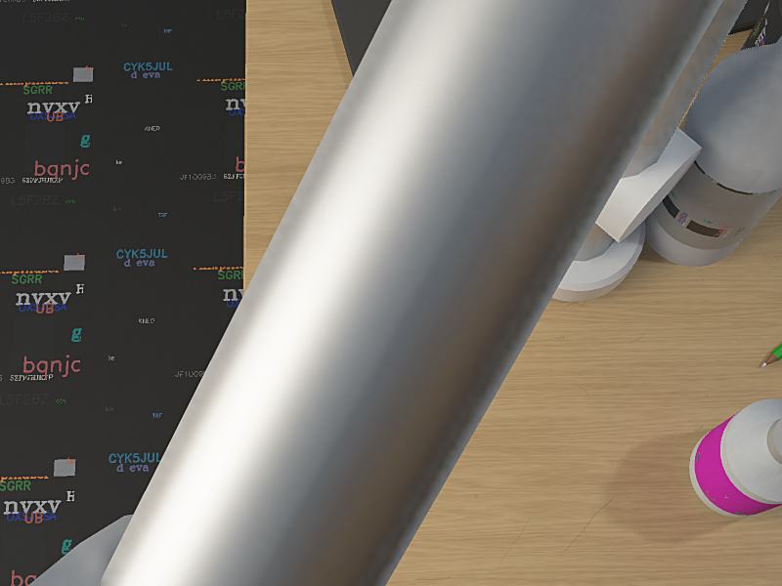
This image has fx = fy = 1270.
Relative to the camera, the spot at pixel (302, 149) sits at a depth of ninety-one centimetres.
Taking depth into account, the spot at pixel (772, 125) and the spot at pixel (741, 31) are twenty-eight centimetres apart.
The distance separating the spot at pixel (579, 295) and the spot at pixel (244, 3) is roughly ninety-six centimetres.
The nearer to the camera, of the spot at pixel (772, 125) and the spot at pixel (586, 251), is the spot at pixel (772, 125).
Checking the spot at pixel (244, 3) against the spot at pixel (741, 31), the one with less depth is the spot at pixel (741, 31).
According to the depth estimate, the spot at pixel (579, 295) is eighty-six centimetres from the camera.
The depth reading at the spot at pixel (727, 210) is seventy-seven centimetres.
